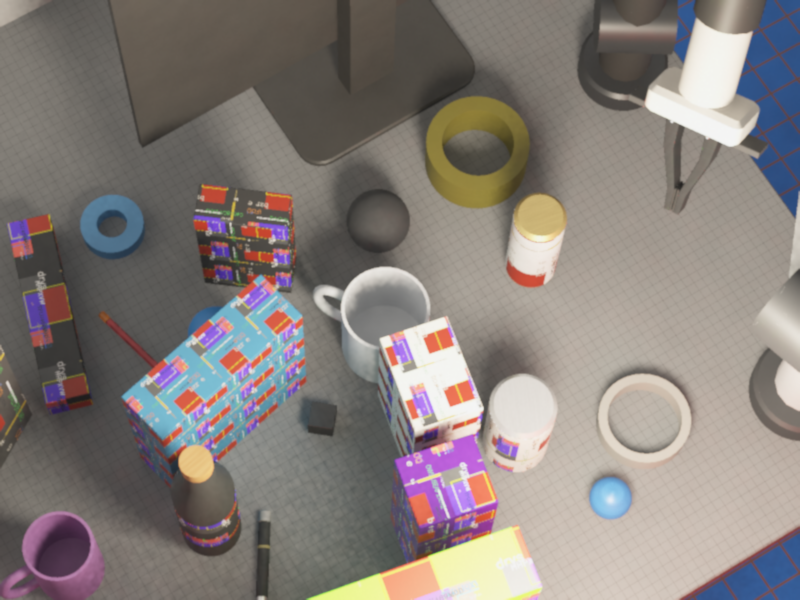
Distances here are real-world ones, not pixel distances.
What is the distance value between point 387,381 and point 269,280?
19.8 cm

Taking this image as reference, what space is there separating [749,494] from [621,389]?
16.7 cm

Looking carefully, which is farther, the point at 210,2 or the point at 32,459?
the point at 32,459

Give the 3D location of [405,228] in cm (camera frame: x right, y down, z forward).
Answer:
(0.6, -7.4, 217.2)

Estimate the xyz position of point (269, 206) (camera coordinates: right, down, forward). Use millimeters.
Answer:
(-127, -91, 2042)

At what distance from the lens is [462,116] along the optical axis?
222.5 centimetres

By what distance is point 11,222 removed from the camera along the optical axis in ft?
7.13

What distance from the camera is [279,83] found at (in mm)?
2268

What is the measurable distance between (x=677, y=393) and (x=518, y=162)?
29.4 centimetres

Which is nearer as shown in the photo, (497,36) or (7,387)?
(7,387)

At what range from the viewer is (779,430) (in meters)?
2.13

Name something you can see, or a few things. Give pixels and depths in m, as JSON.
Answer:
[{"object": "marker", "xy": [263, 555], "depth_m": 2.079}]

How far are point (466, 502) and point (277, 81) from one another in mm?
590

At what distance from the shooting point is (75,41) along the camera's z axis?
7.520 ft

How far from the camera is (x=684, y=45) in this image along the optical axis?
327.7cm

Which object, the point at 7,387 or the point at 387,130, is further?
the point at 387,130

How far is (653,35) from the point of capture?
2147 millimetres

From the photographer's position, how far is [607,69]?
224.3 centimetres
